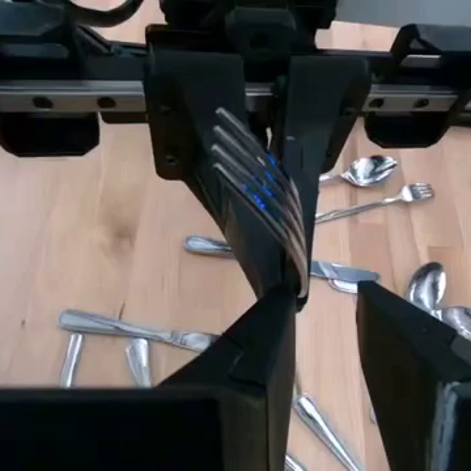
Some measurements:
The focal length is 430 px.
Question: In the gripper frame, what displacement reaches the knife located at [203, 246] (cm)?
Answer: Left: 10.0 cm, down: 11.8 cm, forward: 33.2 cm

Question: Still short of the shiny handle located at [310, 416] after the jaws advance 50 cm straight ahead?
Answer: No

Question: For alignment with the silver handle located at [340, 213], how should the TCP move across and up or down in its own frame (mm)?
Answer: Right: 54 mm, down: 99 mm

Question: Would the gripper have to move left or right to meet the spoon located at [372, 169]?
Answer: Right

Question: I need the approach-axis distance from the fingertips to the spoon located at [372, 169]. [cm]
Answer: Approx. 43.4 cm

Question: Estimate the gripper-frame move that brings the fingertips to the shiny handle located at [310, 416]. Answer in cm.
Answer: Right: 1.3 cm, down: 24.3 cm, forward: 21.8 cm

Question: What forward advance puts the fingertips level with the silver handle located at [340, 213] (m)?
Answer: Approx. 0.389 m

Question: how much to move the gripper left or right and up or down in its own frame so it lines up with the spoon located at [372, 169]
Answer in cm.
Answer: Right: 9.7 cm, down: 5.6 cm

